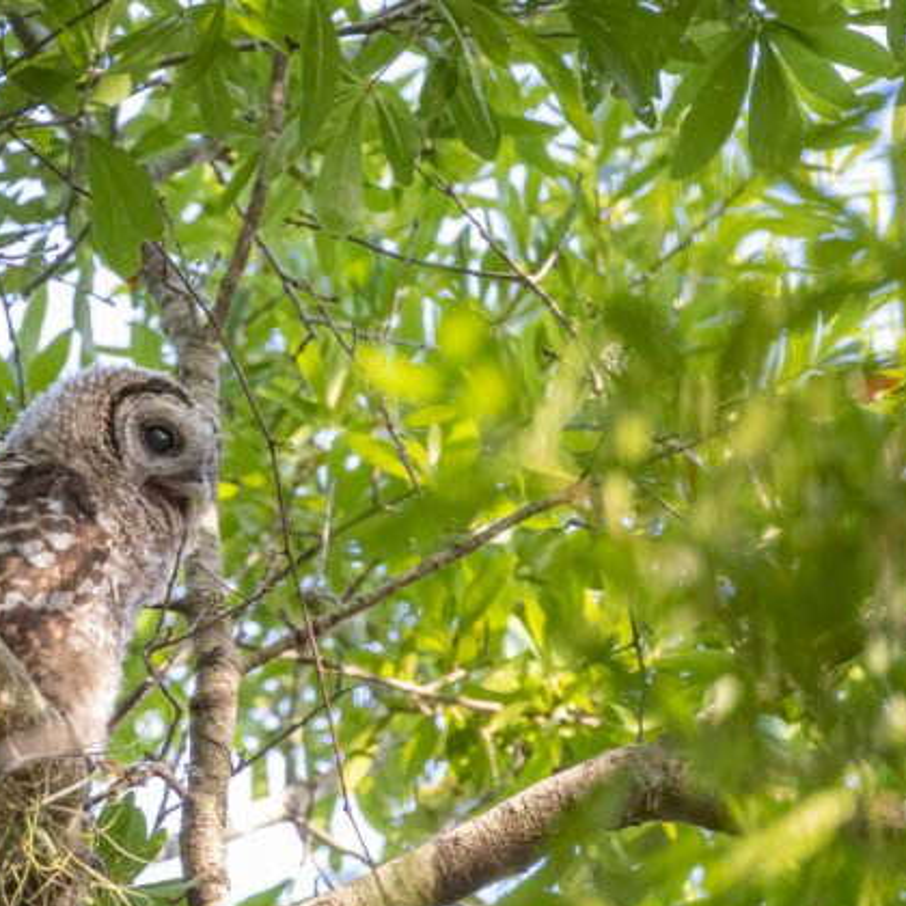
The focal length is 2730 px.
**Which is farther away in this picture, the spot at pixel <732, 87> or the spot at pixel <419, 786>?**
The spot at pixel <419, 786>.

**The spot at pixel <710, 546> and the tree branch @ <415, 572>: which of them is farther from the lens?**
The tree branch @ <415, 572>.

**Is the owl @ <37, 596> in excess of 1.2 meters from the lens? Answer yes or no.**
Yes.

